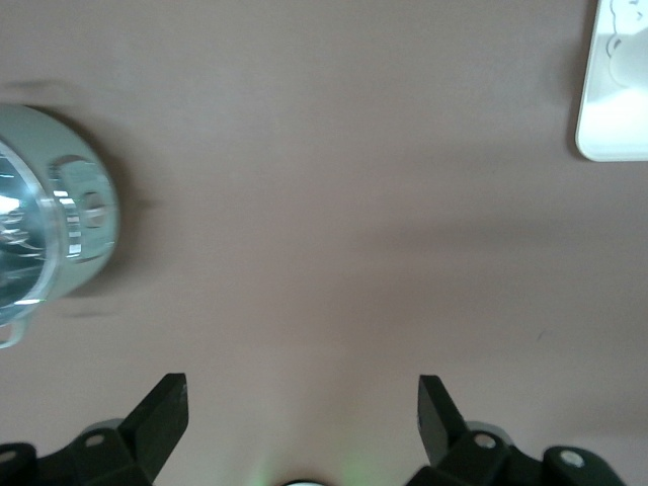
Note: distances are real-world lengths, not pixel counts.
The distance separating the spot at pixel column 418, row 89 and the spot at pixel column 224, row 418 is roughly 566 millimetres.
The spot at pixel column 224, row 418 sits 629 millimetres from the camera.
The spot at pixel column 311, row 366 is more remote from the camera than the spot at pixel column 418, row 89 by 116 millimetres.
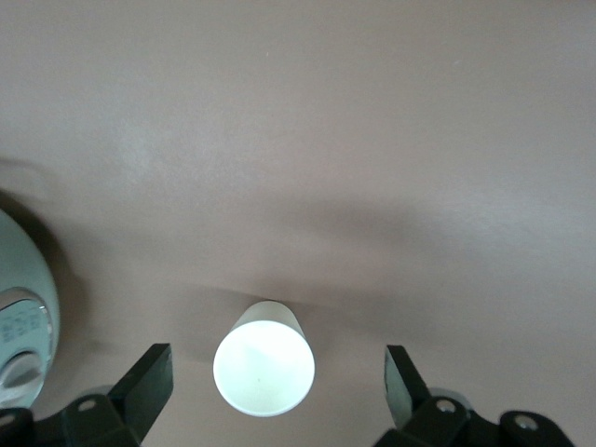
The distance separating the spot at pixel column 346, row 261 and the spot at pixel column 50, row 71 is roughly 318 millimetres.
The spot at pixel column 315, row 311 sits 353 millimetres from the camera.
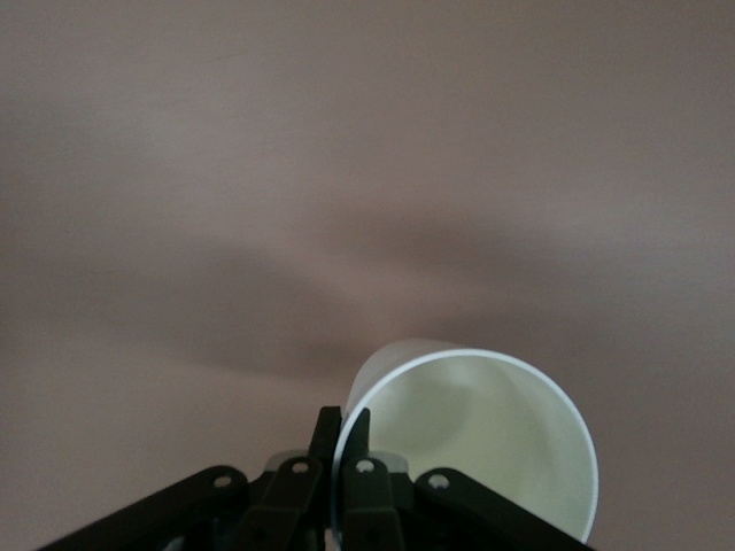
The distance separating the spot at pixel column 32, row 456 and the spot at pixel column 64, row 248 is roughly 138 millimetres.
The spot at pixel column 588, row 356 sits 287 millimetres from the camera.
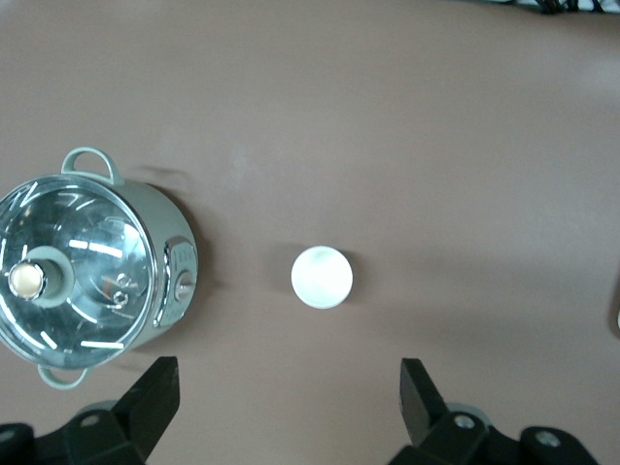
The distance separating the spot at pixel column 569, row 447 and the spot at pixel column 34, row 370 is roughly 764 millimetres.
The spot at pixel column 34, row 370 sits 622 millimetres from the camera.
